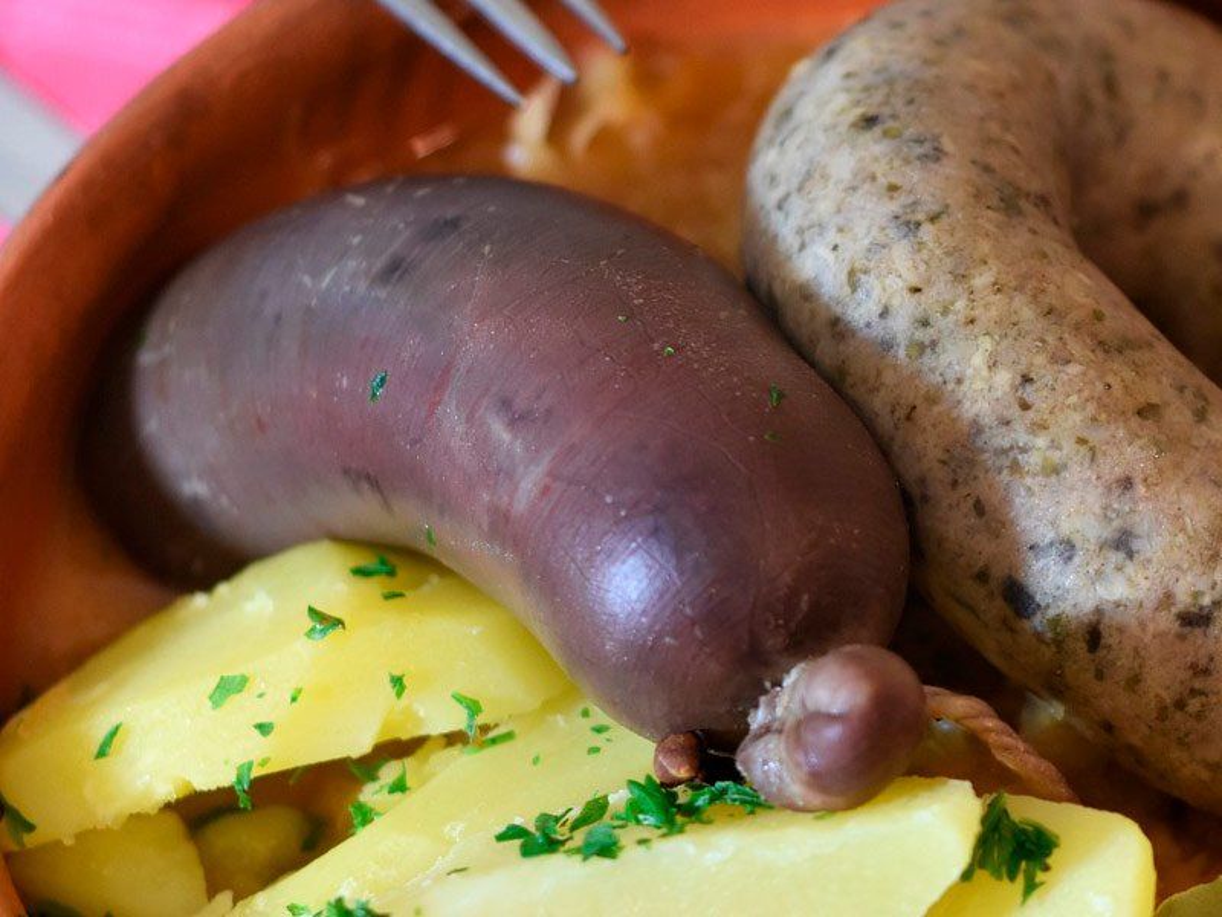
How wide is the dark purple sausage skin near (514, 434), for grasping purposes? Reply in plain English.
The breadth of the dark purple sausage skin near (514, 434) is about 1.8 inches.
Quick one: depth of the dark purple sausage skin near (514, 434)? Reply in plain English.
The image puts the dark purple sausage skin near (514, 434) at a depth of 9.4 inches.
